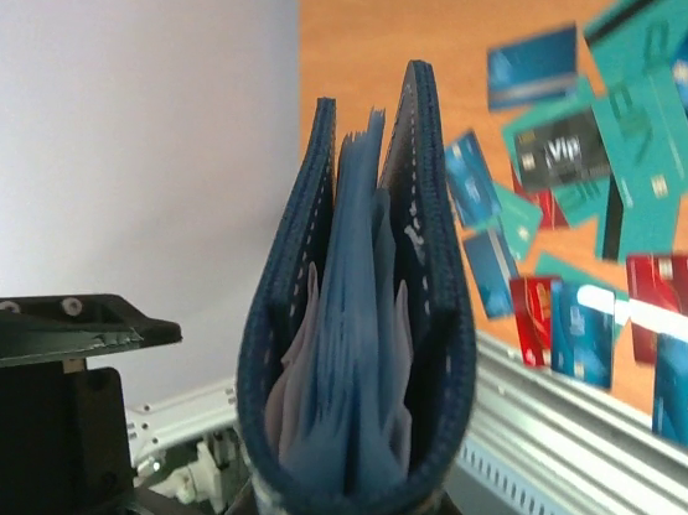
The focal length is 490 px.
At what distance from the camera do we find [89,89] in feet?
2.073

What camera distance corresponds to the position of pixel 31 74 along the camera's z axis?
1.940 feet

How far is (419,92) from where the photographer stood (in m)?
0.086

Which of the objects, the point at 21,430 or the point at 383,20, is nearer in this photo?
the point at 21,430

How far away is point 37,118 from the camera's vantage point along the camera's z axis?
608 mm

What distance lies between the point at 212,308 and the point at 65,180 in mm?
304

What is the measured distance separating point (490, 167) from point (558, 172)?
0.070 meters

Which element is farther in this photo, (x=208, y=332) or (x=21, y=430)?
(x=208, y=332)

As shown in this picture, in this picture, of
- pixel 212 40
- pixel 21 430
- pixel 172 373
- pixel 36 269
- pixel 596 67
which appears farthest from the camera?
pixel 172 373

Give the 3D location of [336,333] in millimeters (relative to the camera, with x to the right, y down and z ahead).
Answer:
(-1, 11, 68)

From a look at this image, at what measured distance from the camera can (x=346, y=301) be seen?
0.231ft

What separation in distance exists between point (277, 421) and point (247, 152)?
757 millimetres

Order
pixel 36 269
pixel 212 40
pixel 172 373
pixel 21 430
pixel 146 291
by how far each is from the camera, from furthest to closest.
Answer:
pixel 172 373 > pixel 146 291 > pixel 212 40 > pixel 36 269 > pixel 21 430

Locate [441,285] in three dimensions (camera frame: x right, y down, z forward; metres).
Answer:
(0.013, 0.004, 0.065)

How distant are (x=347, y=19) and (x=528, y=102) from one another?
0.289 metres

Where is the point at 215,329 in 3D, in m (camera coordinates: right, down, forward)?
(-0.224, 0.126, 0.843)

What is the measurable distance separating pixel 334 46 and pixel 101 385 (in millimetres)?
551

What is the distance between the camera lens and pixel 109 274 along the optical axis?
71.2cm

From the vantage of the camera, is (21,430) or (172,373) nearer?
(21,430)

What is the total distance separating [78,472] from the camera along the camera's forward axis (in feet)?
0.599

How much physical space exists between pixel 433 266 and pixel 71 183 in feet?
2.305

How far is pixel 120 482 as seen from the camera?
194 millimetres

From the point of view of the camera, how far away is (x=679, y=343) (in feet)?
1.122
